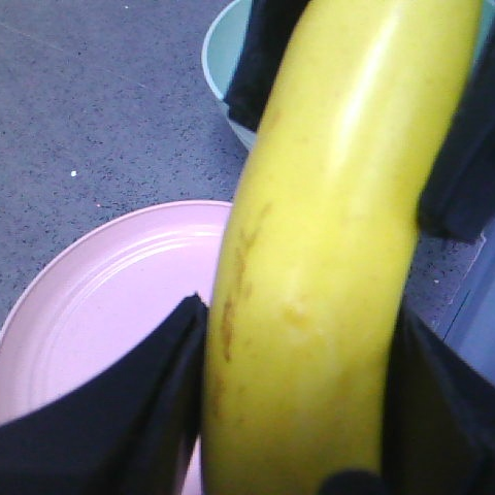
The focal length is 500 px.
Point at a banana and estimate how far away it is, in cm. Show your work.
Location: (321, 234)
Opposite edges: (229, 221), (409, 262)
Span in the image = √((409 - 229)² + (262 - 221)²) = 185 px
Actual span ≈ 3.5 cm
Depth = focal length × actual span / span in the image = 500 × 3.5 / 185 = 9.5 cm
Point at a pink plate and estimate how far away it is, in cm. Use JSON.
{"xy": [120, 278], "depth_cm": 33.2}
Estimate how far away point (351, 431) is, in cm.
9.0
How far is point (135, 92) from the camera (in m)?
0.463
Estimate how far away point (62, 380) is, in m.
0.294
